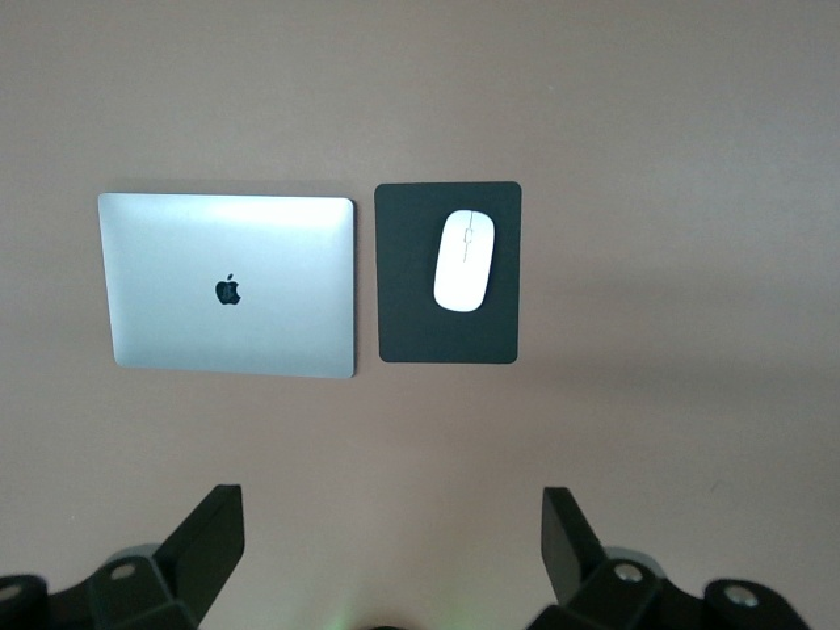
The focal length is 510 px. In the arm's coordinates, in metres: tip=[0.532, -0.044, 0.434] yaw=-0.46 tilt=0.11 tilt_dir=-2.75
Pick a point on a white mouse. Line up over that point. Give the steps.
White mouse: at (467, 236)
Where the gripper would land: (442, 309)
Gap right in the picture ~ 0.030 m
Gap up in the picture ~ 0.084 m
Picture right, in the arm's axes = (cos(yaw), sin(yaw)) = (cos(-0.46), sin(-0.46)) = (0.896, -0.444)
Picture up, in the arm's axes = (-sin(yaw), cos(yaw)) = (0.444, 0.896)
Move = gap right * picture right + gap up * picture up = 0.030 * (0.896, -0.444) + 0.084 * (0.444, 0.896) = (0.064, 0.062) m
Goal = tip + move = (0.532, -0.044) + (0.064, 0.062) = (0.596, 0.018) m
Length of the move = sqrt(0.064**2 + 0.062**2) = 0.089 m
Lined up already (within 0.02 m)? 0.089 >= 0.02, so no
